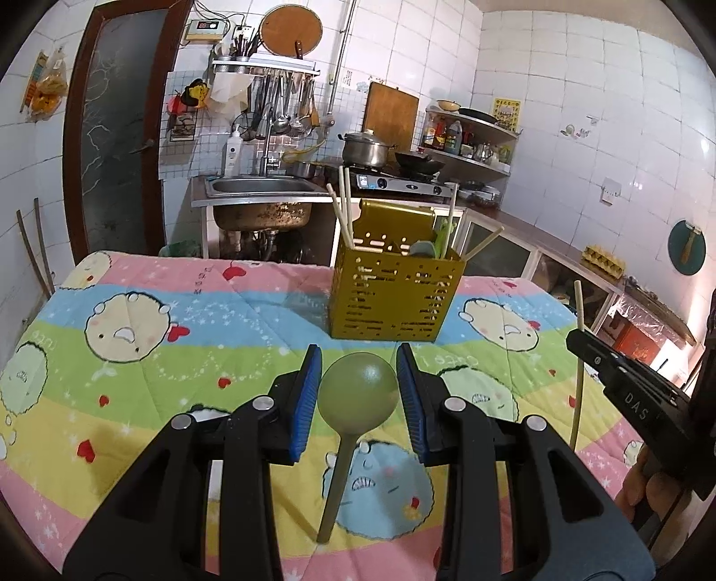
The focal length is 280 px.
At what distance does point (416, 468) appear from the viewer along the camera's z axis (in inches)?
8.10

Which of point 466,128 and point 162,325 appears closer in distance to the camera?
point 162,325

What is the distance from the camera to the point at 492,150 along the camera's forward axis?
1734 mm

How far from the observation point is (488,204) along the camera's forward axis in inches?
71.15

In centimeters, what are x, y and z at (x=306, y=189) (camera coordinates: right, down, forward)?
(-23.4, -43.4, 119.3)

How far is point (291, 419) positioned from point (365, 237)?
12.25 inches

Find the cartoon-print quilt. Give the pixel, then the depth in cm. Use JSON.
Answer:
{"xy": [157, 322], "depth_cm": 29.2}

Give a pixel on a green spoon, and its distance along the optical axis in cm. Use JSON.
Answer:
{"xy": [358, 393], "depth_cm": 10.6}

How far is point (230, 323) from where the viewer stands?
32.6cm

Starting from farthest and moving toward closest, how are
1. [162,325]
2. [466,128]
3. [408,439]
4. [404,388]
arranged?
[466,128], [162,325], [408,439], [404,388]

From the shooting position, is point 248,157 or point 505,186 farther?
point 505,186

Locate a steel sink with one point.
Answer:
(264, 188)

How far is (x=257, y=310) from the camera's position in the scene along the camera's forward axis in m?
0.361

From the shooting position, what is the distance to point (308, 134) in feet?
4.525

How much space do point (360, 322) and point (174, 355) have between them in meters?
0.232

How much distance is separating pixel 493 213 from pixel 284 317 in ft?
5.684

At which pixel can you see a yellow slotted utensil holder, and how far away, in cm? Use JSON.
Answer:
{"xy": [394, 291], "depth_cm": 32.8}

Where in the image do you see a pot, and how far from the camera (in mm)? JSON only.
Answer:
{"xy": [365, 148], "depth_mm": 1272}

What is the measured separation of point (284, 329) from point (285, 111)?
4.443ft

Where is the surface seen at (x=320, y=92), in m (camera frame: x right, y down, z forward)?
(-0.217, -1.106, 1.305)

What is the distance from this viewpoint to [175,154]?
1.082 m

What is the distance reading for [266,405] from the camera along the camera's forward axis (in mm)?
75
